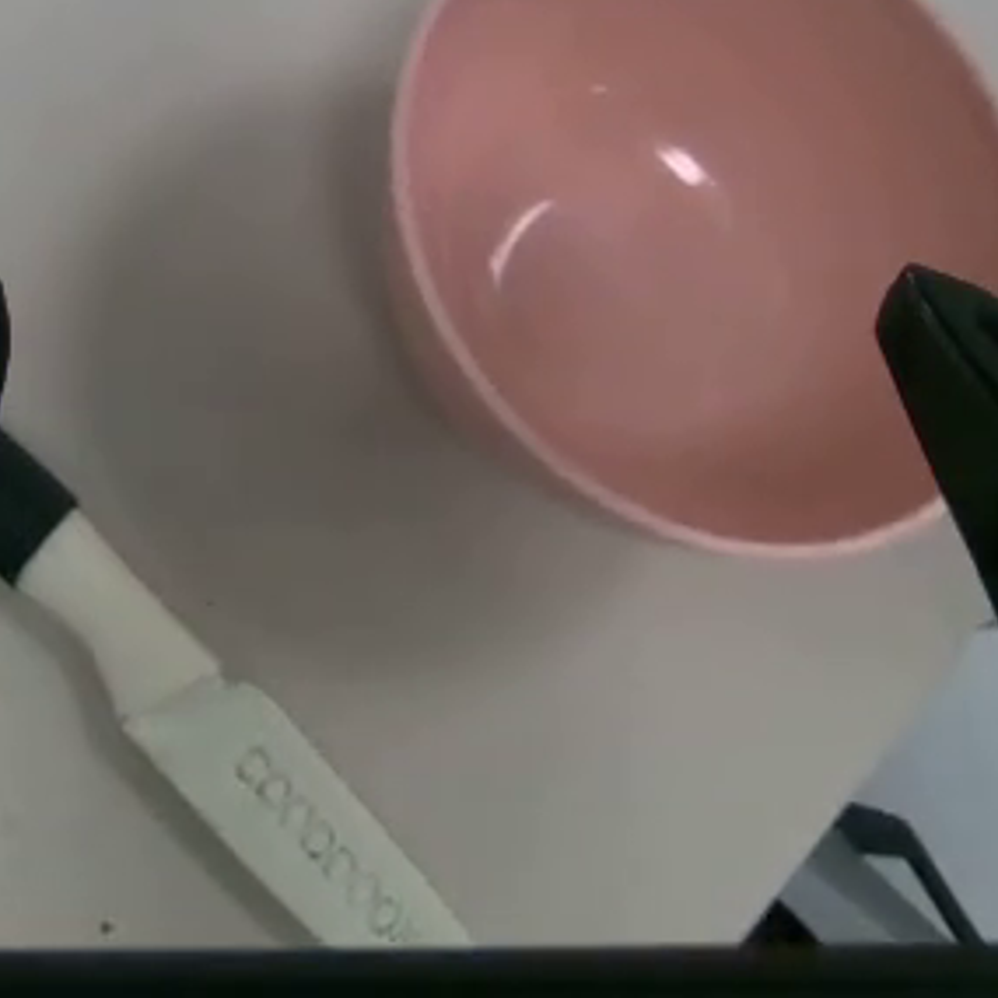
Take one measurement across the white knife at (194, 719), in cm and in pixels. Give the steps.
Real size ≈ 2.3 cm
Edges: (152, 757), (236, 683)
Apparent size = √((236 - 152)² + (757 - 683)²) = 112 px
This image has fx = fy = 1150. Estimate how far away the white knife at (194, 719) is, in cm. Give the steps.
Distance from the camera = focal length · real size / apparent size = 1150 · 2.3 / 112 = 23.6 cm
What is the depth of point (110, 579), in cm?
25.1
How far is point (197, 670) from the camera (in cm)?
25.2
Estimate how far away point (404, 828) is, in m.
0.260
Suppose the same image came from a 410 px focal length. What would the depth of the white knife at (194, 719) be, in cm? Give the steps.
Distance from the camera = focal length · real size / apparent size = 410 · 2.3 / 112 = 8.4 cm
